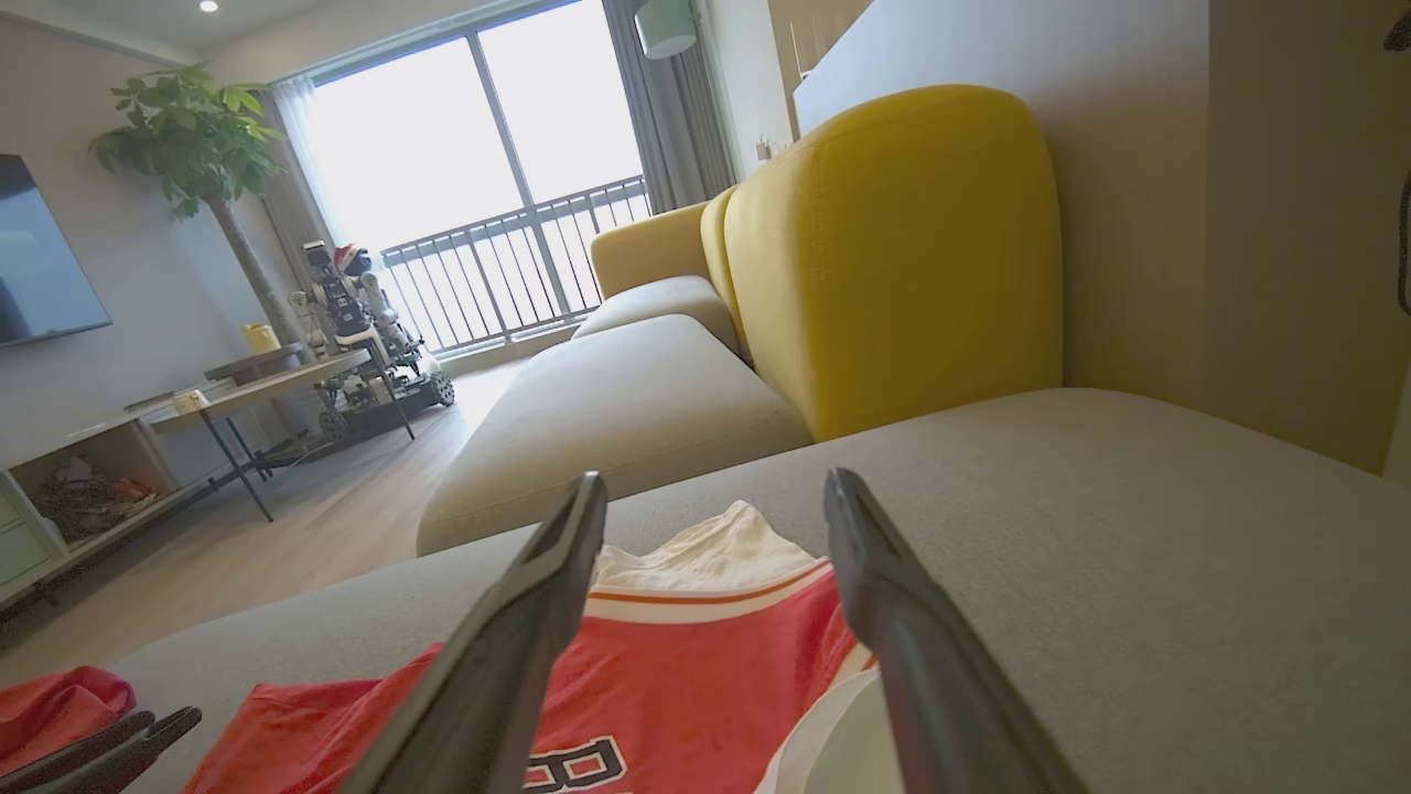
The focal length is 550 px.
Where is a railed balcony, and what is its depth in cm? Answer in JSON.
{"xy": [518, 265], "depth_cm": 342.8}
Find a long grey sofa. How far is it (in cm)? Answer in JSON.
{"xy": [1102, 528], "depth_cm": 31.2}
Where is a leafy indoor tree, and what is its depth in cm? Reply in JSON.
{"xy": [186, 143], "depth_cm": 226.8}
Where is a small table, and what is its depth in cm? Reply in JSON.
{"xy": [268, 385], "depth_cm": 195.0}
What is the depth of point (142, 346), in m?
2.19
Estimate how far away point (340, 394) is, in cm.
267.8
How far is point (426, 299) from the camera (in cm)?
346.1
